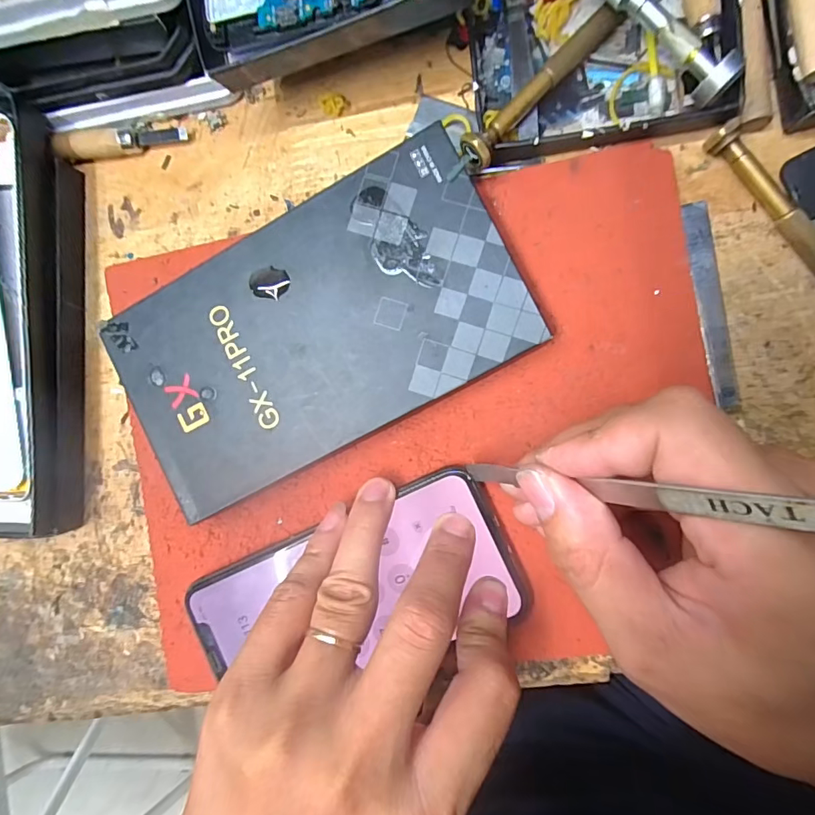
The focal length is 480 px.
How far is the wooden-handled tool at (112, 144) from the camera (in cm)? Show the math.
Edge pixels: (52, 149), (188, 134)
Real size across the line of sight ≈ 6.3 cm
Apparent size = √((188 - 52)² + (149 - 134)²) = 137 px
Depth = focal length · real size / apparent size = 480 · 6.3 / 137 = 22.1 cm
